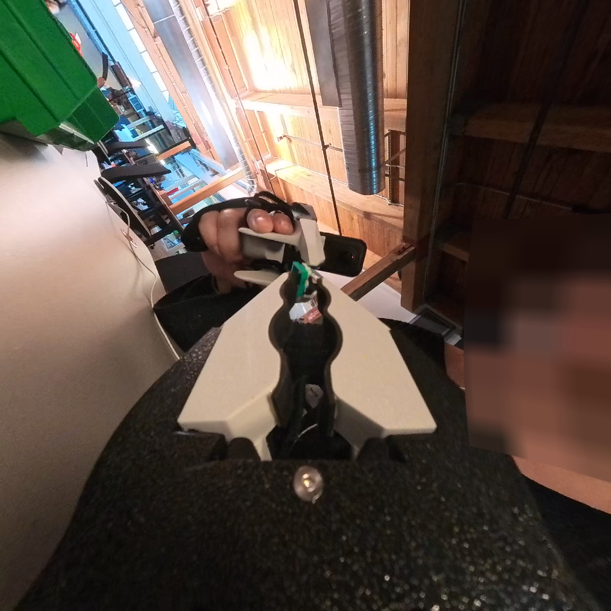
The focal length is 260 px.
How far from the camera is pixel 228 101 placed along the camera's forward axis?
4695 millimetres

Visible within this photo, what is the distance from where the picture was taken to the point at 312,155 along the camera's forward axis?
4687 mm

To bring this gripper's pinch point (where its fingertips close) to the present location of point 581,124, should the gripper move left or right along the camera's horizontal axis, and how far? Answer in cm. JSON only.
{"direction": "right", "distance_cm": 173.9}

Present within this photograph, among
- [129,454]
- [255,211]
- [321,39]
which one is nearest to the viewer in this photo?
[129,454]

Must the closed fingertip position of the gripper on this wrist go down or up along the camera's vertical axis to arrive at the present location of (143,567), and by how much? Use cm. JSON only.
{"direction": "down", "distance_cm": 5.6}

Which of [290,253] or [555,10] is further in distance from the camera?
[555,10]

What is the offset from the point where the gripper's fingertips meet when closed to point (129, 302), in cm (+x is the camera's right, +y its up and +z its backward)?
(-17.9, -1.2, -10.8)

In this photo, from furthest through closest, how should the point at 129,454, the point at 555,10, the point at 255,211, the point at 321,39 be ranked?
the point at 321,39 → the point at 555,10 → the point at 255,211 → the point at 129,454

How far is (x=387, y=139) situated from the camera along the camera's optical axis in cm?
314.0

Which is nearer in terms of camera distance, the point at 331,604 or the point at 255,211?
the point at 331,604

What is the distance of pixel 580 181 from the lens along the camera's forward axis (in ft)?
6.458

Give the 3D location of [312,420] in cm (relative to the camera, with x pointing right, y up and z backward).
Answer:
(0.8, -14.9, -33.2)

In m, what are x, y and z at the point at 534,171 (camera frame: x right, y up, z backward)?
(1.942, 1.136, -2.172)

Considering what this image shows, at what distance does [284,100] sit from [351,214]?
2.062 meters

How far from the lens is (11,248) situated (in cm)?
15.3

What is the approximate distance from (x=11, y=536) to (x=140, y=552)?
0.072 metres

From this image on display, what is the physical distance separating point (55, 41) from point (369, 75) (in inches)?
100.14

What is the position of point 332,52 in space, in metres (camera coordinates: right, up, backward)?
(0.217, 2.041, -2.072)

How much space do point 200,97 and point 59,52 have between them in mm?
6120

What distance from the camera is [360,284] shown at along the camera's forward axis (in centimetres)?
285.3

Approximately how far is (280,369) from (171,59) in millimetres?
6499

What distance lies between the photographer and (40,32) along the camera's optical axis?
207mm

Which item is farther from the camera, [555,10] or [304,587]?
[555,10]

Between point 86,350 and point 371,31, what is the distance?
271.5 cm

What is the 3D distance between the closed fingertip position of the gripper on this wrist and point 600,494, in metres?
0.330

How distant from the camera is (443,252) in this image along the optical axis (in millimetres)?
3463

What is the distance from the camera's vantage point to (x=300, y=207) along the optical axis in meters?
0.219
